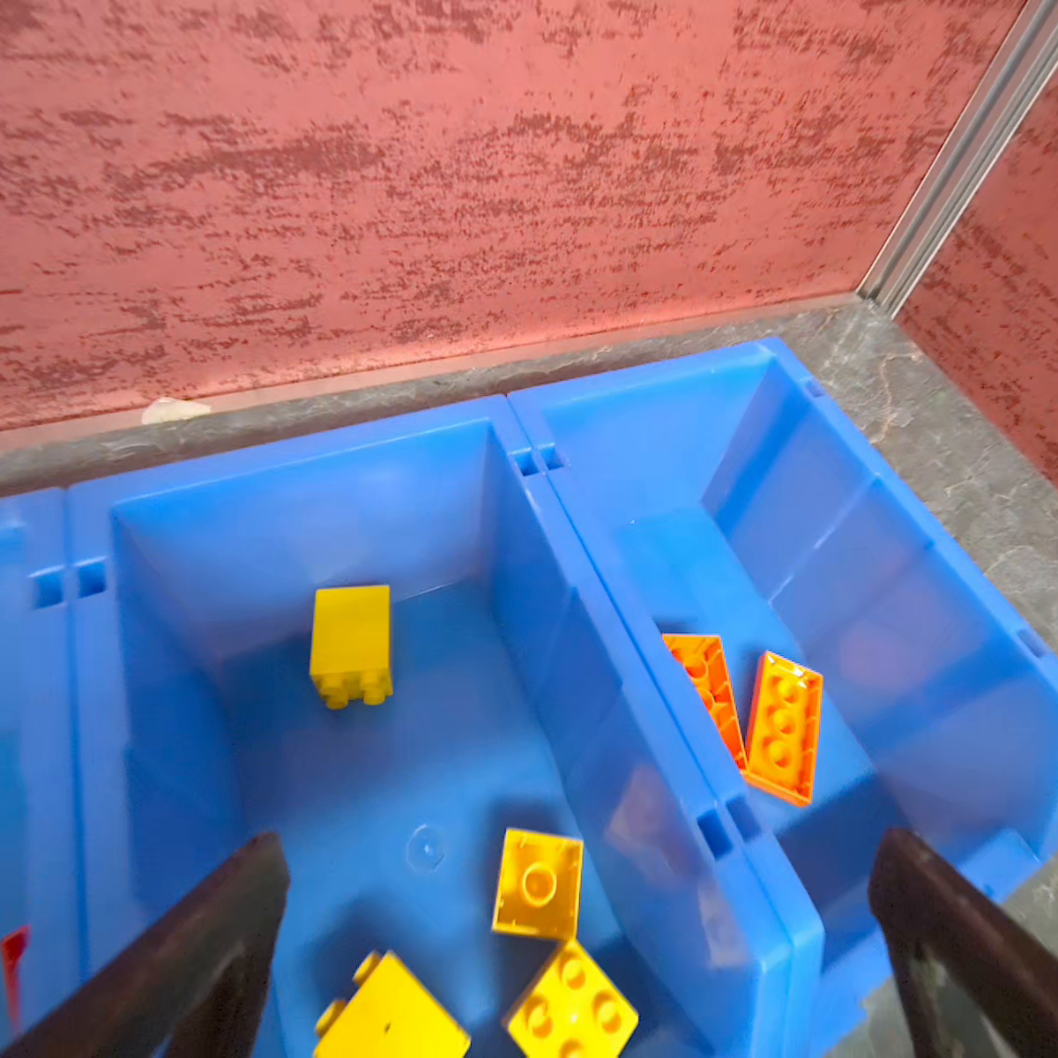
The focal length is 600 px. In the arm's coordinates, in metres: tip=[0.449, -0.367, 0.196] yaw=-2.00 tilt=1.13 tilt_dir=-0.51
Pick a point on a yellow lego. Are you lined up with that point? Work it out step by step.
Yellow lego: pixel (352, 611)
Spot straight below the gripper: (495, 960)
Error right in the image: about -0.076 m
Error up in the image: about 0.119 m
Image right, in the arm's axes = (cos(yaw), sin(yaw)) = (cos(-2.00), sin(-2.00)) = (-0.416, -0.909)
Image up, in the arm's axes = (-sin(yaw), cos(yaw)) = (0.909, -0.416)
Move = error right * image right + error up * image up = -0.076 * (-0.416, -0.909) + 0.119 * (0.909, -0.416) = (0.140, 0.020) m
Goal = tip + move = (0.449, -0.367) + (0.140, 0.020) = (0.589, -0.347) m
Distance to move = sqrt(0.140^2 + 0.020^2) = 0.141 m
Lined up (within 0.02 m)? 0.141 >= 0.02, so no
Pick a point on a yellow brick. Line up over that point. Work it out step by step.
Yellow brick: pixel (540, 879)
Spot straight below the gripper: (495, 960)
Error right in the image: about 0.015 m
Error up in the image: about 0.023 m
Image right, in the arm's axes = (cos(yaw), sin(yaw)) = (cos(-2.00), sin(-2.00)) = (-0.416, -0.909)
Image up, in the arm's axes = (-sin(yaw), cos(yaw)) = (0.909, -0.416)
Move = error right * image right + error up * image up = 0.015 * (-0.416, -0.909) + 0.023 * (0.909, -0.416) = (0.015, -0.023) m
Goal = tip + move = (0.449, -0.367) + (0.015, -0.023) = (0.464, -0.390) m
Distance to move = sqrt(0.015^2 + (-0.023)^2) = 0.027 m
Lined up before moving (within 0.02 m)? 0.027 >= 0.02, so no
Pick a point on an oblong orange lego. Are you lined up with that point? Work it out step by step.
Oblong orange lego: pixel (787, 685)
Spot straight below the gripper: (495, 960)
Error right in the image: about 0.142 m
Error up in the image: about 0.110 m
Image right, in the arm's axes = (cos(yaw), sin(yaw)) = (cos(-2.00), sin(-2.00)) = (-0.416, -0.909)
Image up, in the arm's axes = (-sin(yaw), cos(yaw)) = (0.909, -0.416)
Move = error right * image right + error up * image up = 0.142 * (-0.416, -0.909) + 0.110 * (0.909, -0.416) = (0.041, -0.175) m
Goal = tip + move = (0.449, -0.367) + (0.041, -0.175) = (0.490, -0.542) m
Distance to move = sqrt(0.041^2 + (-0.175)^2) = 0.180 m
Lined up (within 0.02 m)? 0.180 >= 0.02, so no
